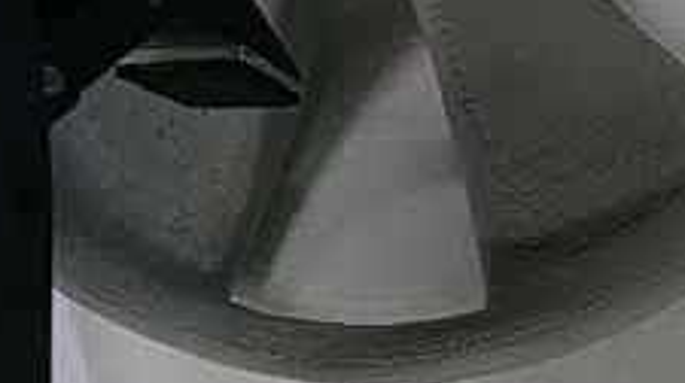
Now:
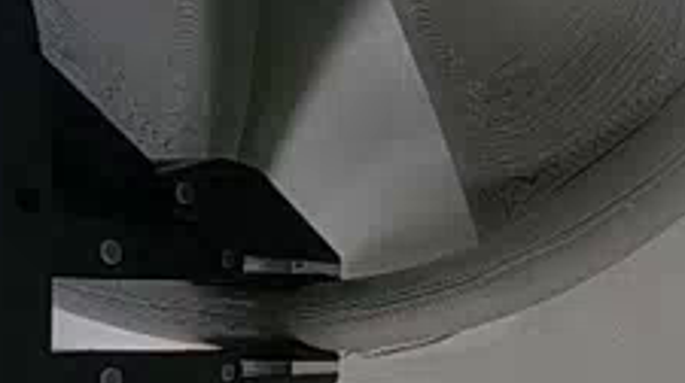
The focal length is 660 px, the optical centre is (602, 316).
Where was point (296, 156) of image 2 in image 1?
[324, 177]
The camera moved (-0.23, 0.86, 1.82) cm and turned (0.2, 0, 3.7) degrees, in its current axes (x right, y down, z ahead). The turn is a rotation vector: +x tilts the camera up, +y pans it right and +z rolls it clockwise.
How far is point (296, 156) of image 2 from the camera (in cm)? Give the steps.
Match in image 1: (324, 177)
Lens distortion: small
With the camera's turn undone = (324, 177) rotated by (-0.2, 0, -3.7) degrees = (316, 198)
Disparity in y = 198 − 156 = 42 px
Pixels from centre = 198 − 316 = -118 px
Depth = (focal length × move down − pixels from centre × move ahead) / disparity = (660 × 0.86 − (-118) × 1.82) / 42 = (567.6 − (-214.76)) / 42 = 782.36 / 42 = 18.6 cm
